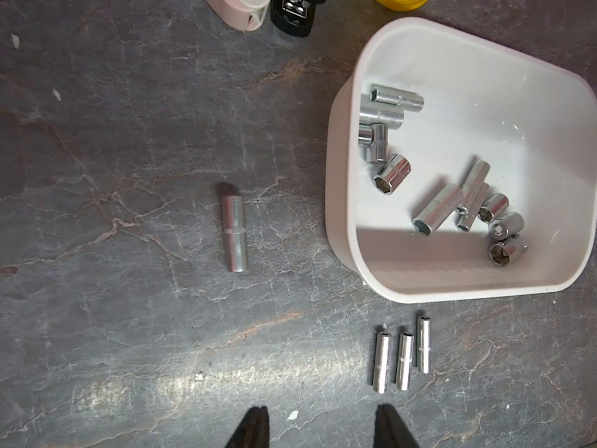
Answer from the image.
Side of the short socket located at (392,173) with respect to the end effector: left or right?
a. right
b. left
a. right
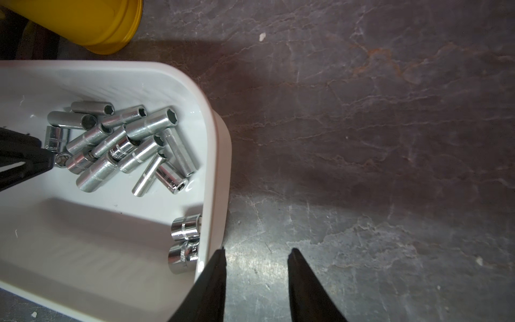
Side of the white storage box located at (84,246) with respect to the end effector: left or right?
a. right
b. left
b. left
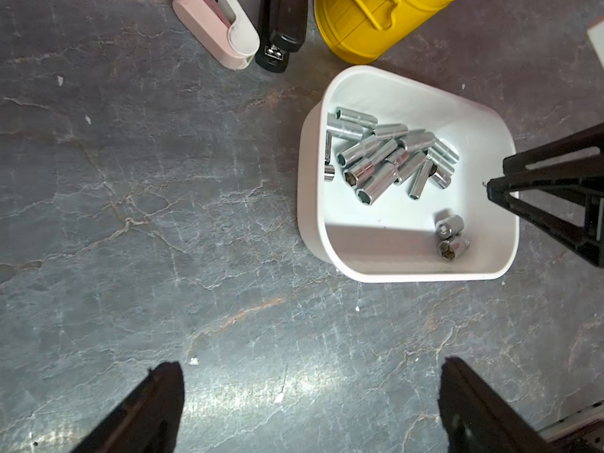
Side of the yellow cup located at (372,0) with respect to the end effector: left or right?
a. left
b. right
b. right
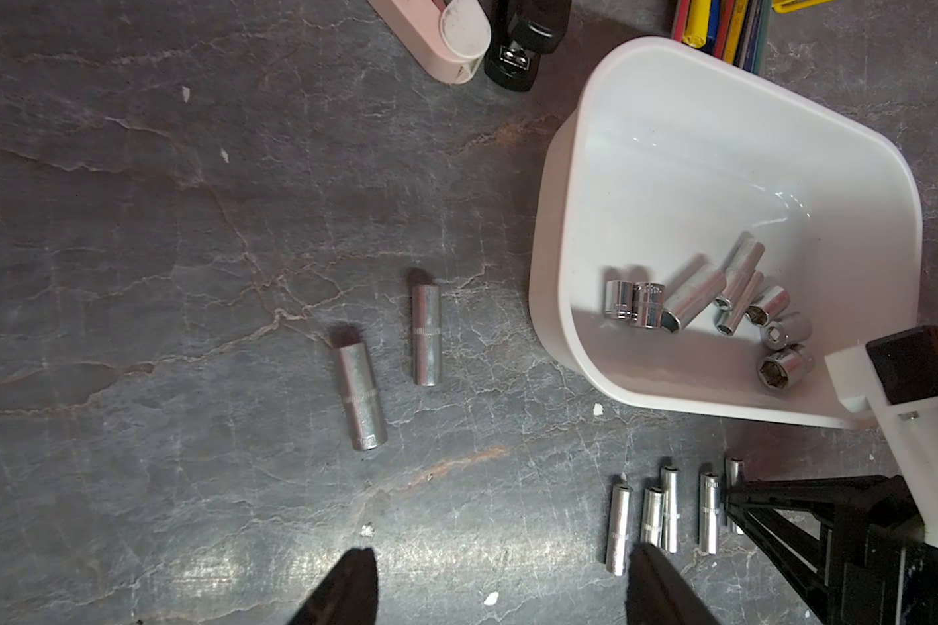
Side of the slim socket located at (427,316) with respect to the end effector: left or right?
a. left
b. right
a. left
